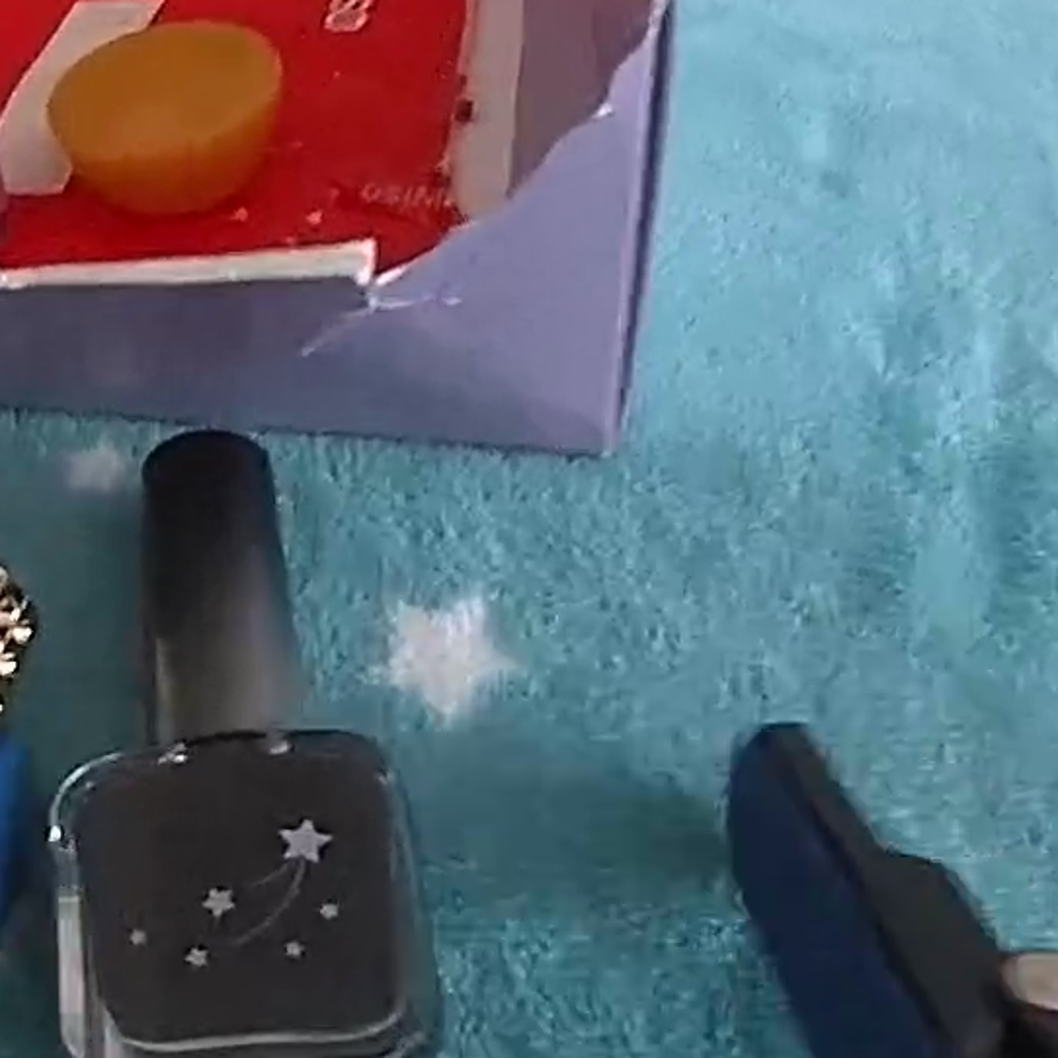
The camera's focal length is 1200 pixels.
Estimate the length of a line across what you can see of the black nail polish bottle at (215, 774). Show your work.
Actual size ~ 3.1 cm
Opposite edges: (61, 789), (386, 759)
Size in the image = sqrt((386 - 61)**2 + (789 - 759)**2) = 326 px
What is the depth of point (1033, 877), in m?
0.110
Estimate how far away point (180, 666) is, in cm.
11.6
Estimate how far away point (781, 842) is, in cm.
9.6
